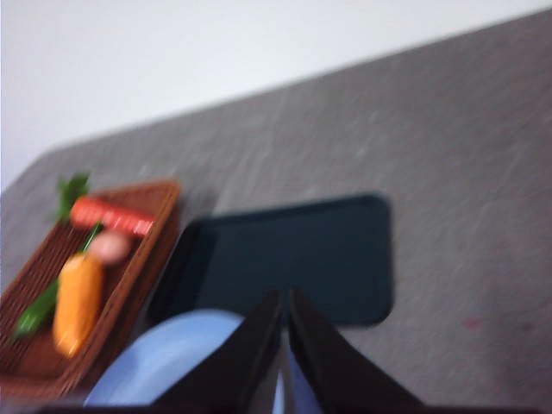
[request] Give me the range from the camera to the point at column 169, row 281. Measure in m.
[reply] 0.461 metres
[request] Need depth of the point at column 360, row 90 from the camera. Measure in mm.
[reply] 635 millimetres
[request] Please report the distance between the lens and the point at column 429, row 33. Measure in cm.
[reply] 65.7 centimetres
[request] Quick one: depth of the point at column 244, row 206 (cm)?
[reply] 51.9 centimetres
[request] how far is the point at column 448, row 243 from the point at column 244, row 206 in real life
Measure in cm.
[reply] 25.9 centimetres
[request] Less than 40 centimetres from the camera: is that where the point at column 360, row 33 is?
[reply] No
